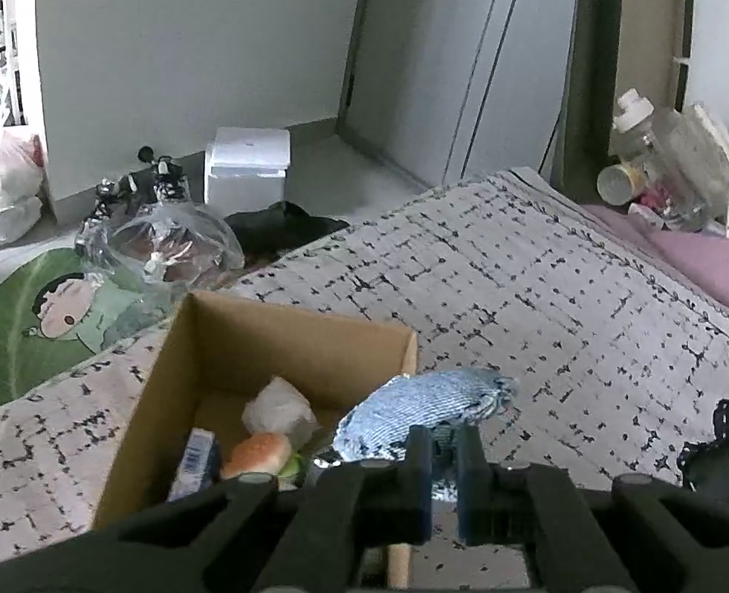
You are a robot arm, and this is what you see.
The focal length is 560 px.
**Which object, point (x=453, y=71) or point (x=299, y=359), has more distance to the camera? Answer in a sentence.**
Point (x=453, y=71) is further.

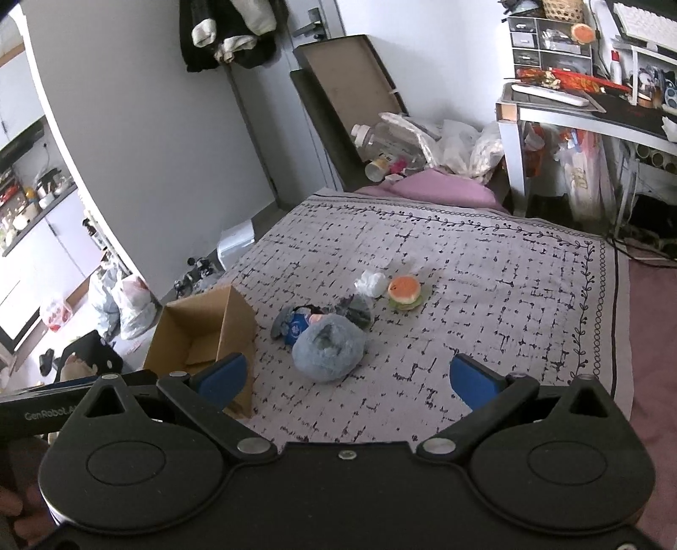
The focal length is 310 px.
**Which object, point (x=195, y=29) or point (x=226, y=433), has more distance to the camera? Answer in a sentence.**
Point (x=195, y=29) is further.

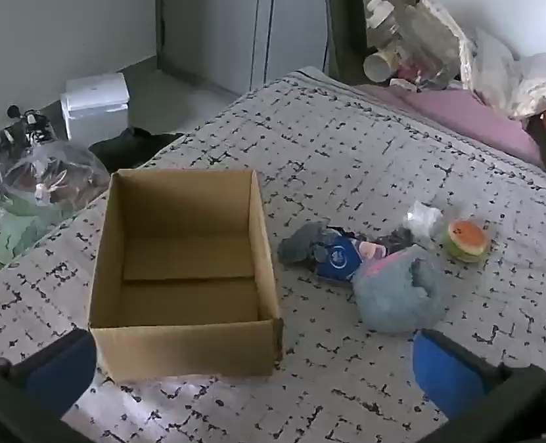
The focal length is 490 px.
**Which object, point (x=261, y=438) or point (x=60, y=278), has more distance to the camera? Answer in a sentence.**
Point (x=60, y=278) is further.

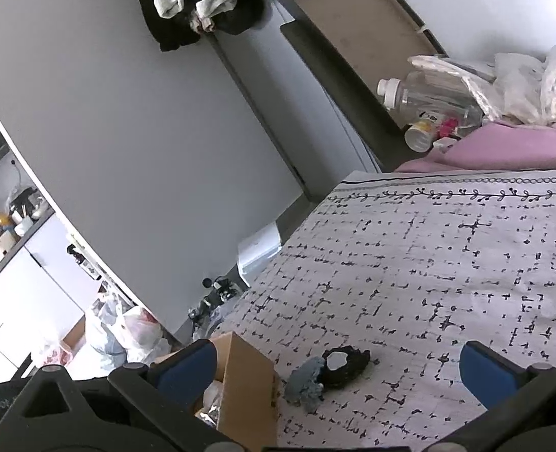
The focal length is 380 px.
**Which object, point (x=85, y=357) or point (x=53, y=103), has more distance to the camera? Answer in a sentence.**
Point (x=85, y=357) is further.

